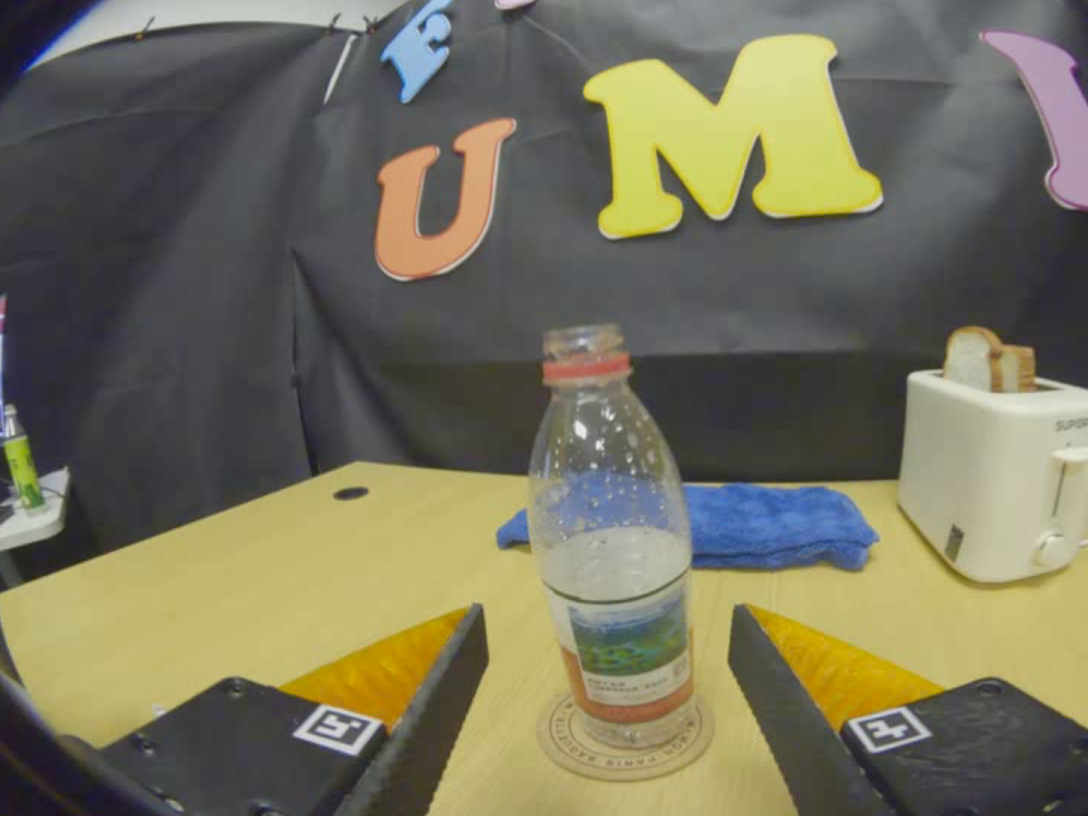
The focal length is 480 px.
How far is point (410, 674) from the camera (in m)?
0.097
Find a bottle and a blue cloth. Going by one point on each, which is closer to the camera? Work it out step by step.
Bottle: pixel (604, 479), depth: about 15.8 cm
Blue cloth: pixel (764, 527), depth: about 41.7 cm
Compare the depths: 15.8 < 41.7
Closer to the camera: bottle
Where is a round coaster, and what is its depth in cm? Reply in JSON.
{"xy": [584, 756], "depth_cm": 17.8}
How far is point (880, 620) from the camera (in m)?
0.275
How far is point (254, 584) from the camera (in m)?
0.361
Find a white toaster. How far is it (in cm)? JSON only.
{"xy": [998, 449], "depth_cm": 26.0}
